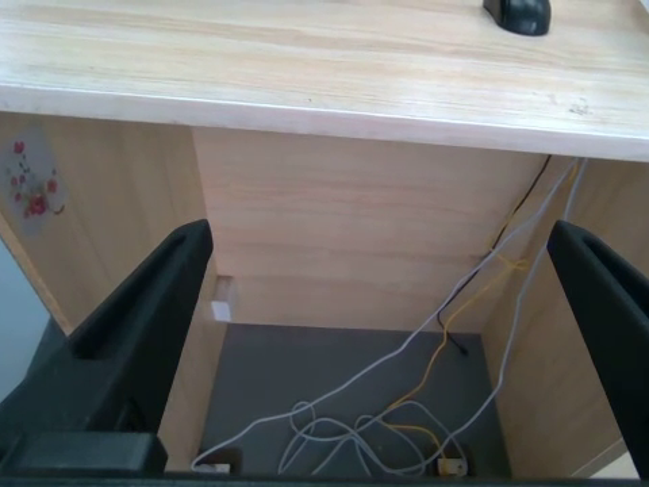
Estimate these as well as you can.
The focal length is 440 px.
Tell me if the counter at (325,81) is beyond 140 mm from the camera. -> yes
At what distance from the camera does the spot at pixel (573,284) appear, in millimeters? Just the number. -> 118
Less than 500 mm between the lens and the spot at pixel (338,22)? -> yes
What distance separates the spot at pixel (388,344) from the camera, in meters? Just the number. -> 1.171
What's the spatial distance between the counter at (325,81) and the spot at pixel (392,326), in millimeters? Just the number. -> 980
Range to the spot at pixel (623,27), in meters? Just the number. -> 0.413
